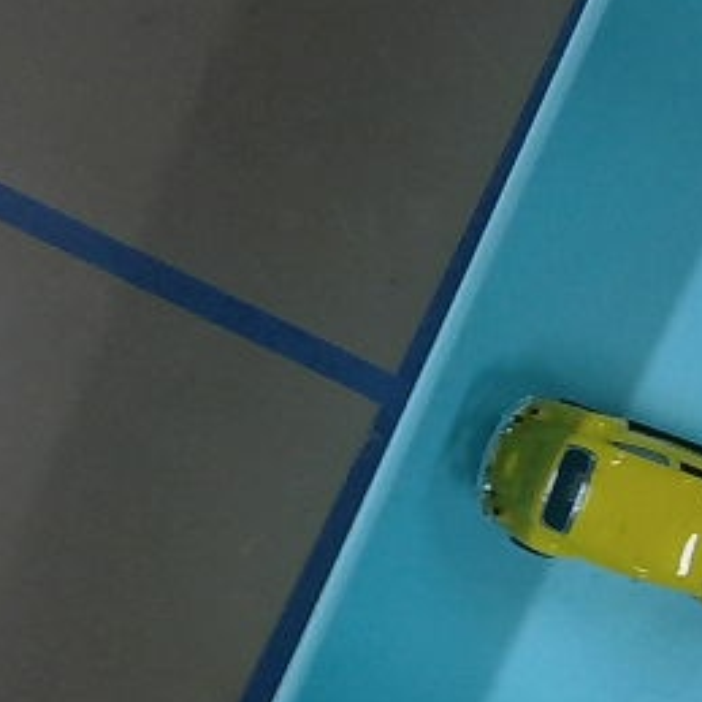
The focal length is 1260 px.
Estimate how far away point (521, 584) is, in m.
0.406
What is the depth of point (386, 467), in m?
0.324
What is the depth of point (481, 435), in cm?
39.5
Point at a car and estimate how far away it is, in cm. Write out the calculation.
Pixel: (627, 497)
Edge pixels: (632, 576), (677, 437)
Size in pixels = sqrt((677 - 632)**2 + (576 - 437)**2) = 146 px
True size ~ 4.5 cm
Distance from the camera = focal length * true size / size in pixels = 1260 * 4.5 / 146 = 38.8 cm
